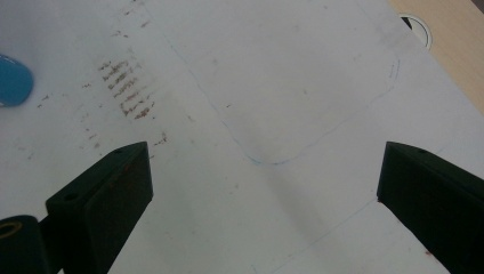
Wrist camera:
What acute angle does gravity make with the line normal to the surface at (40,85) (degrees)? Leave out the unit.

0

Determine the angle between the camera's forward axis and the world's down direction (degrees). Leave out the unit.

8

